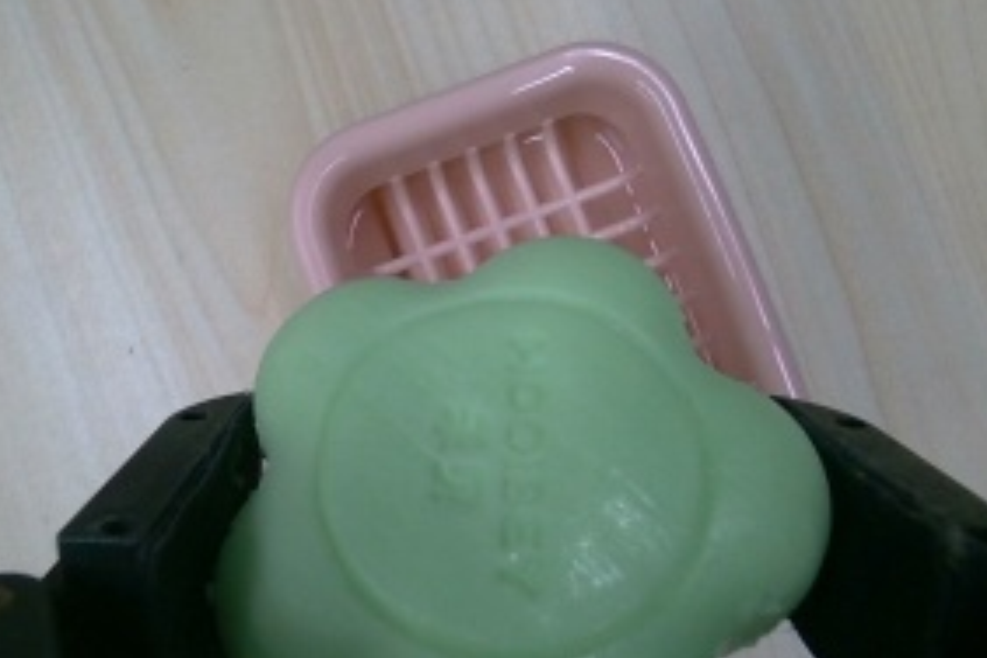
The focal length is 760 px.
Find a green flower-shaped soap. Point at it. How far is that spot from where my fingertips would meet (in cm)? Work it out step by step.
Where the fingertips would meet: at (493, 428), depth ≈ 11.2 cm
Green flower-shaped soap: at (530, 530), depth ≈ 6.7 cm
Ahead = object depth − fingertip depth = 6.7 − 11.2 = -4.5 cm
Right of the fingertips ≈ 0.0 cm
Down from the fingertips ≈ 0.6 cm
Distance = √(ahead² + right² + down²) = √((-4.5)² + 0.0² + 0.6²) = 4.5 cm
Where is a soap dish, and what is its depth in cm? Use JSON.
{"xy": [554, 148], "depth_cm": 17.7}
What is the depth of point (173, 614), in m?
0.068
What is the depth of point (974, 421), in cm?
17.9
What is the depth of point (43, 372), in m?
0.185
